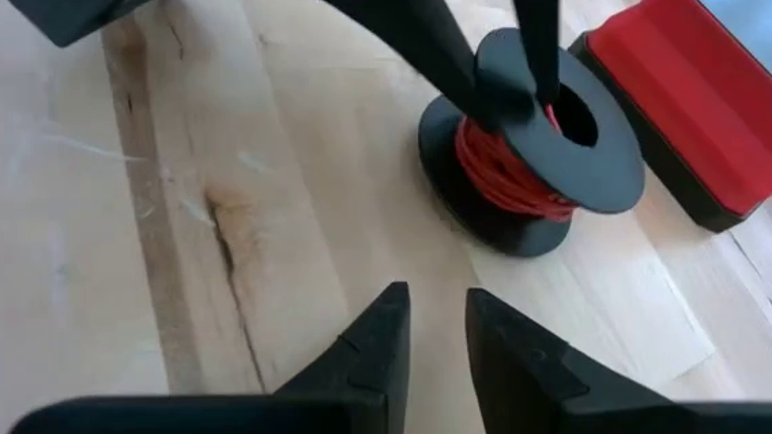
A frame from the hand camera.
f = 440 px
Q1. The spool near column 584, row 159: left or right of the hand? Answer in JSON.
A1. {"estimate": "right"}

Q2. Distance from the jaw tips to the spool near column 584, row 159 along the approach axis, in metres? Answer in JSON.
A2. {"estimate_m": 0.033}

